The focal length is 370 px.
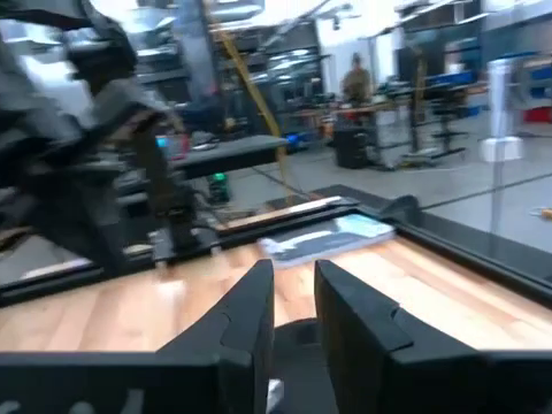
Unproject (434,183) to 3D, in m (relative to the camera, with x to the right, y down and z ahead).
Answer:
(1.618, -0.241, 3.883)

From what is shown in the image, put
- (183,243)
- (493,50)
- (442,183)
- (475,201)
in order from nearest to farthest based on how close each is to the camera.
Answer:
(183,243) → (475,201) → (442,183) → (493,50)

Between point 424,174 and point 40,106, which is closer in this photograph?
point 40,106

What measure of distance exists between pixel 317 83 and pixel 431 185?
233.0 centimetres

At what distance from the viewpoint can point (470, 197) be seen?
334.7 centimetres

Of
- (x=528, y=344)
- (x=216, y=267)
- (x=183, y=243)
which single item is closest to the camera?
(x=528, y=344)

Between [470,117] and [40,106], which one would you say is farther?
[470,117]

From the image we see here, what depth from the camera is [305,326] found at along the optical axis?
0.420m

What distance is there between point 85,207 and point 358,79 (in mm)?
5364

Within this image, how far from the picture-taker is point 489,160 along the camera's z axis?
435.5 centimetres

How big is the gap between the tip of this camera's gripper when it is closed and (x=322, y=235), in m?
0.602

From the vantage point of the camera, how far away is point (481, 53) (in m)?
4.916

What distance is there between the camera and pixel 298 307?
490 mm

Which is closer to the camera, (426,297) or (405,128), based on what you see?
(426,297)

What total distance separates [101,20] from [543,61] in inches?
230.51

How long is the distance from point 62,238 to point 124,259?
4.4 centimetres

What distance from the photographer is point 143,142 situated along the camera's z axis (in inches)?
23.94

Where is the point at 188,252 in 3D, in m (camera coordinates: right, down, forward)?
(-0.168, 0.087, 0.707)

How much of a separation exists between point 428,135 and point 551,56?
5.715 ft

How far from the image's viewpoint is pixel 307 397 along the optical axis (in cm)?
33.8

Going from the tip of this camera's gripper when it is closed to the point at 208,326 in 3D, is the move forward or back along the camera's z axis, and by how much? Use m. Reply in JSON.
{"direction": "back", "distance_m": 0.042}

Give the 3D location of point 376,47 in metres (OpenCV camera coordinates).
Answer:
(1.365, -2.167, 5.132)

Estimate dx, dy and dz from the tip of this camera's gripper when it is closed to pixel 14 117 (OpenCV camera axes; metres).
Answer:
(-0.158, -0.071, 0.101)

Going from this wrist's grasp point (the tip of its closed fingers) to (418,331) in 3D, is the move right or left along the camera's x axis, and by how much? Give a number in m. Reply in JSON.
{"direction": "right", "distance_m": 0.018}

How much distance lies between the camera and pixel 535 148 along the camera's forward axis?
4431 mm

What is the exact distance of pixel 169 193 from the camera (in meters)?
0.671

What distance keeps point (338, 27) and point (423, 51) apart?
4.332 feet
